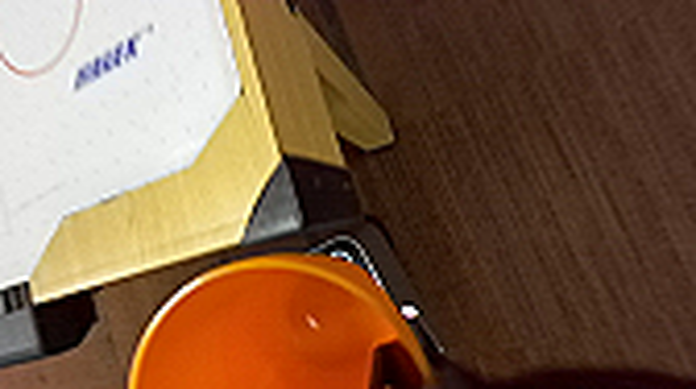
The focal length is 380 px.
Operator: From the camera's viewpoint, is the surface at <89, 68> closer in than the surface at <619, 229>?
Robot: yes
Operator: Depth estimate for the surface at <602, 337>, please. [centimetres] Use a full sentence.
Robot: Looking through the camera, the surface at <602, 337> is about 86.2 centimeters away.
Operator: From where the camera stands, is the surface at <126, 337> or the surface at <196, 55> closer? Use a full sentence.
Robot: Of the surface at <196, 55> and the surface at <126, 337>, the one nearer the lens is the surface at <196, 55>.
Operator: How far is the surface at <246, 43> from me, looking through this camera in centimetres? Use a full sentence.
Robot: The surface at <246, 43> has a depth from the camera of 25.2 centimeters.
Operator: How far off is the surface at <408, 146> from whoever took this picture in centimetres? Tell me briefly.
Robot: The scene depth at the surface at <408, 146> is 100.5 centimeters.
